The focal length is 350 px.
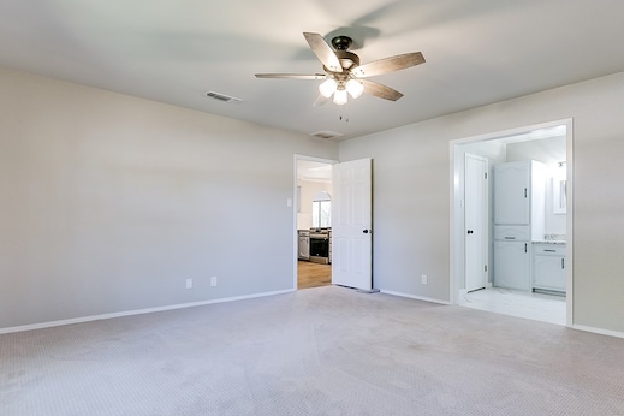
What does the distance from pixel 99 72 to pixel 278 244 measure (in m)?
3.07

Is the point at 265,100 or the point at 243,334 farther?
the point at 265,100

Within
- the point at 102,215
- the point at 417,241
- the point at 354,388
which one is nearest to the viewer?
the point at 354,388

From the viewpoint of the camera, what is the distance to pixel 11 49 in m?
3.19

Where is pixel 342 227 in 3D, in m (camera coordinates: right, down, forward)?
(0.53, 0.36, 6.03)

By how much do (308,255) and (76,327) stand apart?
6.61 meters

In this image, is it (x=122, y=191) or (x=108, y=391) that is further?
(x=122, y=191)

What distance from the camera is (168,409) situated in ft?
6.58

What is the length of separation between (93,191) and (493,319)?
4.71 meters

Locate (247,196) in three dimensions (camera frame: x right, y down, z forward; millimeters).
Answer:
(-940, -157, 5175)

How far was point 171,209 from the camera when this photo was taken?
4508mm

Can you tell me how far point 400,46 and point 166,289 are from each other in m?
3.78

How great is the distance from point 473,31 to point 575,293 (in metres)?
2.80

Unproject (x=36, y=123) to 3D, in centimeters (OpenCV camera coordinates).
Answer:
(-278, -85, 373)

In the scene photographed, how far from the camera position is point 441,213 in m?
4.68

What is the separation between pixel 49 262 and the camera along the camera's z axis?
3724 mm

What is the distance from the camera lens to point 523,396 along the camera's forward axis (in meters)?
2.07

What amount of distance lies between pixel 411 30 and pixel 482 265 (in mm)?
4273

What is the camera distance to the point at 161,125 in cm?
448

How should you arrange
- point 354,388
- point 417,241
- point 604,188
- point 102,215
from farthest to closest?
point 417,241, point 102,215, point 604,188, point 354,388

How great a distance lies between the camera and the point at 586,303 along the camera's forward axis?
3363 mm

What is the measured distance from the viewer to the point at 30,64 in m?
3.47
